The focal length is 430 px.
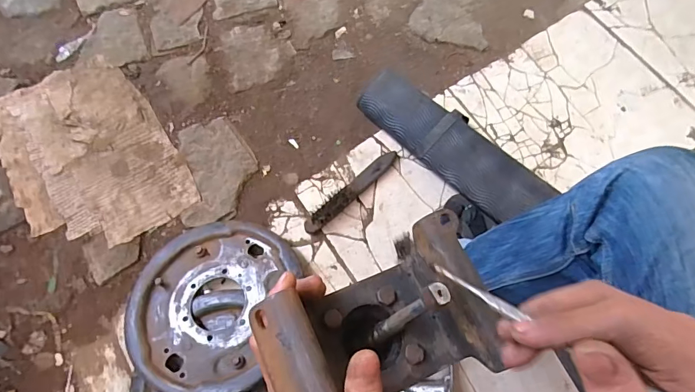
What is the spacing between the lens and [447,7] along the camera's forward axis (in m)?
0.993

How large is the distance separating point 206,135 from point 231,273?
298 mm

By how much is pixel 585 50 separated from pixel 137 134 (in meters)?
0.988

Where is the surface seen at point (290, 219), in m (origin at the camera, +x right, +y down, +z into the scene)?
(-0.111, 0.046, 0.857)

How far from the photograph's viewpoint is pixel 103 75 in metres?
0.930

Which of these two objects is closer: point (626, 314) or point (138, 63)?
point (626, 314)

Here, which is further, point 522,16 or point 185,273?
point 522,16

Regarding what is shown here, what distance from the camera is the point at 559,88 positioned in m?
0.946

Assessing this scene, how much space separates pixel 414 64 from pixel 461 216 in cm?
36.8

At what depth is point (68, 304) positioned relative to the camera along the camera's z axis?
781mm

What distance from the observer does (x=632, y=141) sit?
0.904 metres

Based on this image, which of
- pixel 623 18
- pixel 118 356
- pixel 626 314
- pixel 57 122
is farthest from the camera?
pixel 623 18

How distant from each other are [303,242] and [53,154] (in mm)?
524

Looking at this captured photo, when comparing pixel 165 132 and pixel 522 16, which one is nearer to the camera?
pixel 165 132

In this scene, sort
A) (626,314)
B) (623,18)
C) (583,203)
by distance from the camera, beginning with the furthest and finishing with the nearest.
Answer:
(623,18)
(583,203)
(626,314)

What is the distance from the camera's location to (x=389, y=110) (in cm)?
84.1

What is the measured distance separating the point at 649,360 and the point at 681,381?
13 millimetres

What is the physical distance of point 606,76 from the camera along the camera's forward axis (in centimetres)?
95.2

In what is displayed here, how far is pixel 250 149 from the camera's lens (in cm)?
88.8

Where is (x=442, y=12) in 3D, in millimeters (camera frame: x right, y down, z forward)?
(217, -416, 982)

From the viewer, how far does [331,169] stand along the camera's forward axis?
886mm

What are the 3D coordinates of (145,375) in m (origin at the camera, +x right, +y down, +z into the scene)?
(-0.321, 0.284, 0.697)

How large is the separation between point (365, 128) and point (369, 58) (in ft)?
0.582
